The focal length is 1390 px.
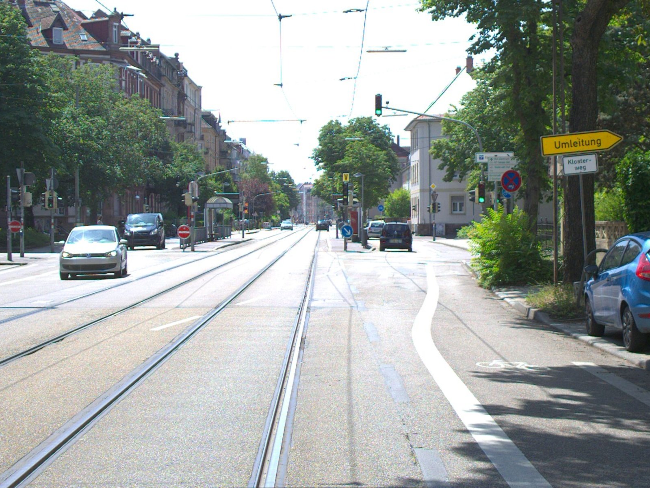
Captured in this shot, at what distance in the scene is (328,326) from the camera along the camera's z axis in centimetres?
1968

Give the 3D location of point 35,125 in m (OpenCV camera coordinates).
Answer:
(-15.81, -6.45, 75.99)

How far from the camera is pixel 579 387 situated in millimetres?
13303

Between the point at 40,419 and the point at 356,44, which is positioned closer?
the point at 40,419

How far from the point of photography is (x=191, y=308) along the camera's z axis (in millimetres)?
23599

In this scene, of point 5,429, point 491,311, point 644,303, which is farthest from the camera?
point 491,311

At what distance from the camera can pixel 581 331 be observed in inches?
804

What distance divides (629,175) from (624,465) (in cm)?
3342

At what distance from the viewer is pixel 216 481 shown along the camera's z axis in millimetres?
8102

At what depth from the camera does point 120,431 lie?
988cm

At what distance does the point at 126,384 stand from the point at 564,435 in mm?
4242

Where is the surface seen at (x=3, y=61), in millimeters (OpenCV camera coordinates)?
(-17689, -10005, 76611)

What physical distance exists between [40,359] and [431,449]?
6.74 metres

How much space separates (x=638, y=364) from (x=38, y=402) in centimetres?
746

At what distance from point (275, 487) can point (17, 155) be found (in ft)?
230

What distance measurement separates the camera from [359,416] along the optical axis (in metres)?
10.7

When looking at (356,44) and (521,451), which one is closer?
(521,451)

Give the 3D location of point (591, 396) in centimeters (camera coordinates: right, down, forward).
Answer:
(241, 137, 1258)

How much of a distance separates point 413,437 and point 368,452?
78cm

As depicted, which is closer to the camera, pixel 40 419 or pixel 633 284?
pixel 40 419

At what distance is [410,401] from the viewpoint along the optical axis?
37.8 feet

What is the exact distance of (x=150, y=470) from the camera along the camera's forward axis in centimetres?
837

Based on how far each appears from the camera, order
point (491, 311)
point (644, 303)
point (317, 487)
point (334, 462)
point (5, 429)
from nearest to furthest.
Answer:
1. point (317, 487)
2. point (334, 462)
3. point (5, 429)
4. point (644, 303)
5. point (491, 311)
